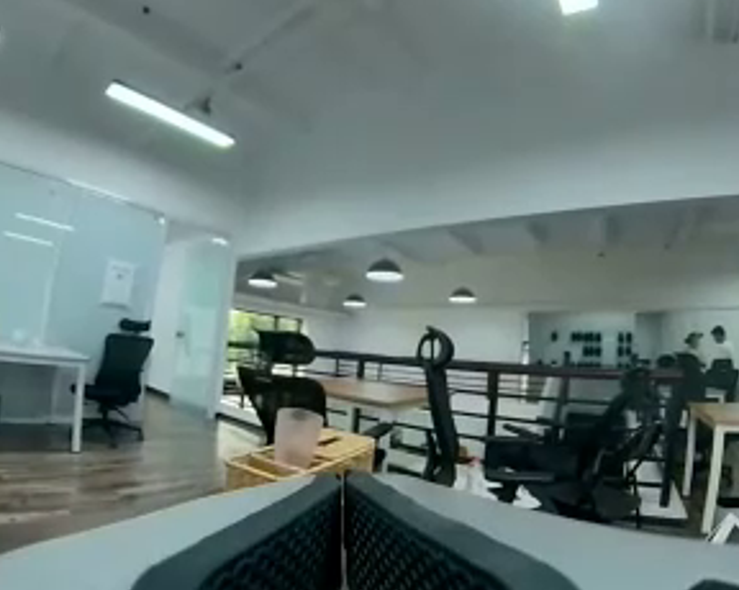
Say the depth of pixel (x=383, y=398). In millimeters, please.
2232 mm.

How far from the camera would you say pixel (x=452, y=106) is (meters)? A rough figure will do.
3.27 m.

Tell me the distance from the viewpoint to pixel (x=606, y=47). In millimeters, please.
2561 mm.

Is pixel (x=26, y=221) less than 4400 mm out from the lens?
Yes.

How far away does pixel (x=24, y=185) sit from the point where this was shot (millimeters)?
2640 mm.

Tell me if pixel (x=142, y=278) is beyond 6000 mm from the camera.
No.

